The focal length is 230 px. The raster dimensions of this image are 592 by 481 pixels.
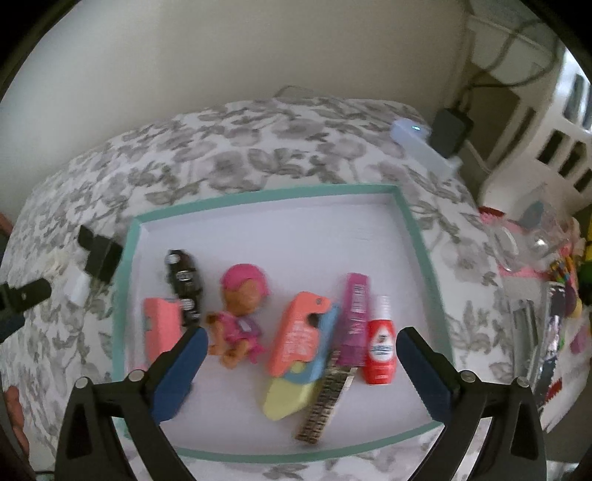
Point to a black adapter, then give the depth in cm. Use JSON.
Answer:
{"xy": [449, 134], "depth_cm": 21.3}

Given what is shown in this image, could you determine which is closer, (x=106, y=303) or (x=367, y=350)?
(x=367, y=350)

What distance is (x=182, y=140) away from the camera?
305mm

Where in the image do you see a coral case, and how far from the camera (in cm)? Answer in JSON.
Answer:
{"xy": [160, 329], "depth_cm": 13.4}

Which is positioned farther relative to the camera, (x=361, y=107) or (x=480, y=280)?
(x=361, y=107)

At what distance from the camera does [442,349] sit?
6.19 inches

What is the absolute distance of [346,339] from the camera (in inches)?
6.19

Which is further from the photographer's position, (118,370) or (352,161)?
(352,161)

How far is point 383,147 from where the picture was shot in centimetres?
28.6

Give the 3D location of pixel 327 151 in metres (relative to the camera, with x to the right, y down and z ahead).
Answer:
(0.037, -0.146, 0.278)

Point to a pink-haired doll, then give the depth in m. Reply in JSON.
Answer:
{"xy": [241, 307], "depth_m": 0.159}

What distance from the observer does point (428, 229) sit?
227mm

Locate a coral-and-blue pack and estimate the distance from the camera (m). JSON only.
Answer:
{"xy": [299, 340], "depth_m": 0.159}

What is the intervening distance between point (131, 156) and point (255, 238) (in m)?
0.328

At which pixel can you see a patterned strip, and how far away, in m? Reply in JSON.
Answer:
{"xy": [326, 403], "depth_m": 0.144}

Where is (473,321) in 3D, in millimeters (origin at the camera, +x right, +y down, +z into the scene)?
(181, 64, 181)

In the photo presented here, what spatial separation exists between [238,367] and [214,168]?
0.778 ft

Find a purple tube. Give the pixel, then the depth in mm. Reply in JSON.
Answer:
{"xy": [355, 315], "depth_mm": 168}

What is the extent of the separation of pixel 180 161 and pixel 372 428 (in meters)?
0.395

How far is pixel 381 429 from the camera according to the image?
0.144 m

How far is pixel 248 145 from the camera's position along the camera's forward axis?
0.935ft

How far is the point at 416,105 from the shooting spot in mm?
378

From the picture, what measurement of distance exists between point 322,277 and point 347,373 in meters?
0.087
